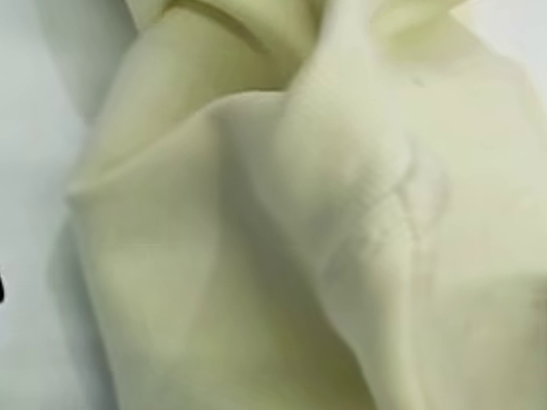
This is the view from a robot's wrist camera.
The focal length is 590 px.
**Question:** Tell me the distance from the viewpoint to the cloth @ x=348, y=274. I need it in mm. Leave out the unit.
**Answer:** 78

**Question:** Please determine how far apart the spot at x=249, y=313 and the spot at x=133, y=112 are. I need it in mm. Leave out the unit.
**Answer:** 42

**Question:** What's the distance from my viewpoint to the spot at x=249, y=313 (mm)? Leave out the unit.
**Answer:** 90

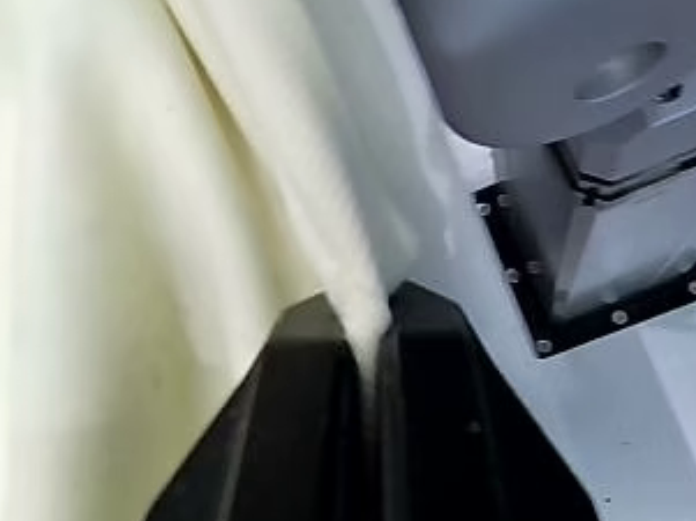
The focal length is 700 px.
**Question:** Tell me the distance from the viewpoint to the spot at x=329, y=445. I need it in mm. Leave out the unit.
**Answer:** 63

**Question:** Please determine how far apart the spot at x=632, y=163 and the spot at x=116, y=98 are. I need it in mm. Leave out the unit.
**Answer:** 168

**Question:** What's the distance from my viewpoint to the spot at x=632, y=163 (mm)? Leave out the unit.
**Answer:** 214

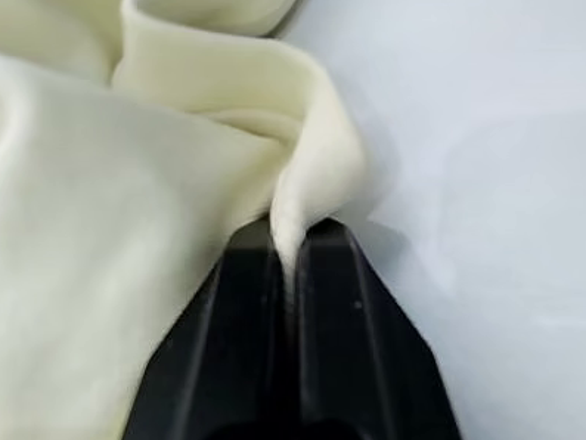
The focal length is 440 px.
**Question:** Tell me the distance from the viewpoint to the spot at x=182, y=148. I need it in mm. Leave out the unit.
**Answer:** 92

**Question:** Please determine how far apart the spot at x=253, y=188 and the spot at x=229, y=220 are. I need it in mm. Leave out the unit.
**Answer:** 9

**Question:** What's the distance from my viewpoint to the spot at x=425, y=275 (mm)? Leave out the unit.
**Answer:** 87

